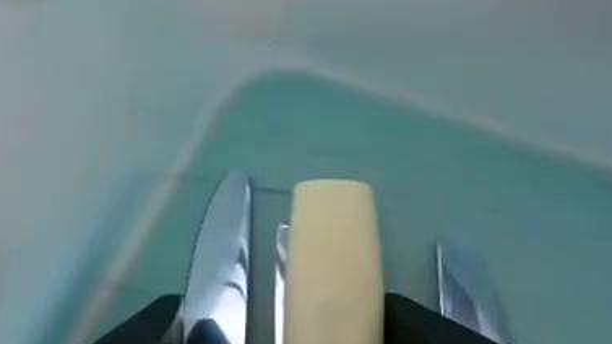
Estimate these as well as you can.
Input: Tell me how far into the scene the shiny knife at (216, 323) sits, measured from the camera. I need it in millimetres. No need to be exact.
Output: 104
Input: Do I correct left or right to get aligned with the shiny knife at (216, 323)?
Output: left
